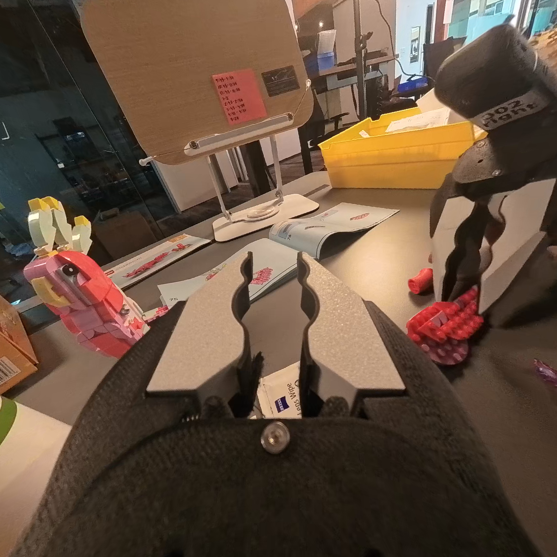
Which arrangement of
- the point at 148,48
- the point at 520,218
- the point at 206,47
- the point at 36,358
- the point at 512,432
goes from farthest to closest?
the point at 206,47
the point at 148,48
the point at 36,358
the point at 520,218
the point at 512,432

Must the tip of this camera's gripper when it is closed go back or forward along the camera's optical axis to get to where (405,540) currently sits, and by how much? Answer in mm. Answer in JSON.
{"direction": "back", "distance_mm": 114}

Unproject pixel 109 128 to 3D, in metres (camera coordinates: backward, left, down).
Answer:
(-3.448, 2.498, -2.207)

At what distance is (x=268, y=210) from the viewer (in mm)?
511

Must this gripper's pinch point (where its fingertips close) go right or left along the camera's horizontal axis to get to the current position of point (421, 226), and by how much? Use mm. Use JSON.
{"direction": "right", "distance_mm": 200}

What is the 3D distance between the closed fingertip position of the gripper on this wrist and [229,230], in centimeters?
36.2

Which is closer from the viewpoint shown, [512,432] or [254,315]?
[512,432]

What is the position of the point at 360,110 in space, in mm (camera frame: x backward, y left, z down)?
(-879, -308, -630)

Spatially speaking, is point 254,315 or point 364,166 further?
point 364,166

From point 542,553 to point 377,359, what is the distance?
0.118 metres

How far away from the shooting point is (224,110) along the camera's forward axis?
0.413m

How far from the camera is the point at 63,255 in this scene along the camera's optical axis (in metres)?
0.163

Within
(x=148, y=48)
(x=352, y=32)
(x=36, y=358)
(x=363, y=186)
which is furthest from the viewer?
(x=352, y=32)

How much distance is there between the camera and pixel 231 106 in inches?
16.41

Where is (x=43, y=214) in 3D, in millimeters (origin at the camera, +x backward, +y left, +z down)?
(-167, 168, -46)

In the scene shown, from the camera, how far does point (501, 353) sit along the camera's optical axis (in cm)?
16.2

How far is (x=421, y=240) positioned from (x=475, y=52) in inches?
7.32

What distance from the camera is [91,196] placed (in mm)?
3812

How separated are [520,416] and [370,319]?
0.421 ft

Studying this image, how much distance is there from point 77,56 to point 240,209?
446.1 centimetres

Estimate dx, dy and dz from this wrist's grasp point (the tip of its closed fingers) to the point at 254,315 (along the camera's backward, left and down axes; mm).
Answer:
(-104, 27, 56)

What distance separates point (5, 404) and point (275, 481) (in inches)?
6.98

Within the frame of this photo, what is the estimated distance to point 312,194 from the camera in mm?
573

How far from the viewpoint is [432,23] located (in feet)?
15.642

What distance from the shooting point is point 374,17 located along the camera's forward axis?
4.889 meters

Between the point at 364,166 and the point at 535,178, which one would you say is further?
the point at 364,166

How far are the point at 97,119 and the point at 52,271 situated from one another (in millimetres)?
4658
